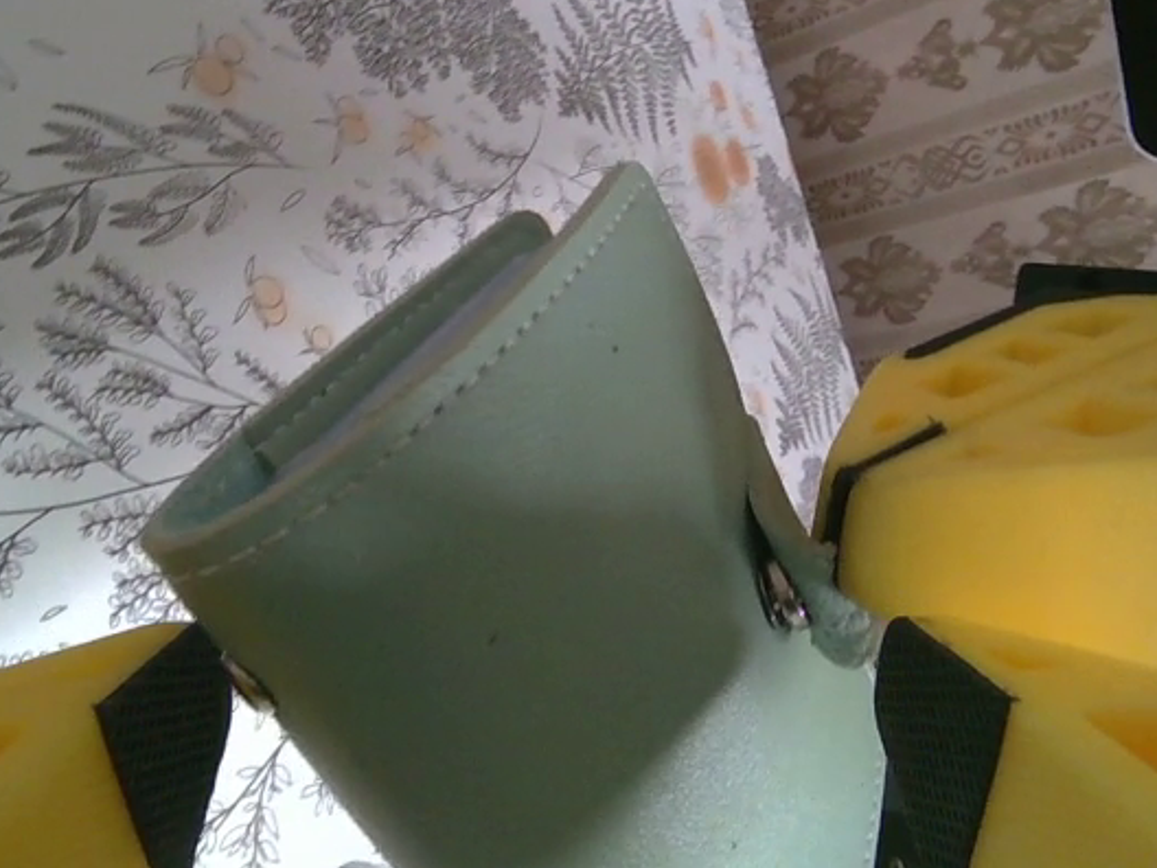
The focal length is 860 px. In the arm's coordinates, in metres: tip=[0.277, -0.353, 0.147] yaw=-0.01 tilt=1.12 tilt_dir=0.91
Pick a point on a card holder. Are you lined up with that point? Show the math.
Card holder: pixel (507, 608)
Going straight down, the gripper lands at: (554, 658)
Gap right in the picture ≈ -0.013 m
Gap up in the picture ≈ 0.005 m
Picture right, in the arm's axes = (cos(yaw), sin(yaw)) = (cos(-0.01), sin(-0.01)) = (1.000, -0.010)
Picture up, in the arm's axes = (-sin(yaw), cos(yaw)) = (0.010, 1.000)
Move = gap right · picture right + gap up · picture up = -0.013 · (1.000, -0.010) + 0.005 · (0.010, 1.000) = (-0.013, 0.005) m
New position = tip + move = (0.277, -0.353) + (-0.013, 0.005) = (0.264, -0.348) m
Distance to move = √((-0.013)² + 0.005²) = 0.014 m
Lined up (within 0.02 m)? 0.014 < 0.02, so yes
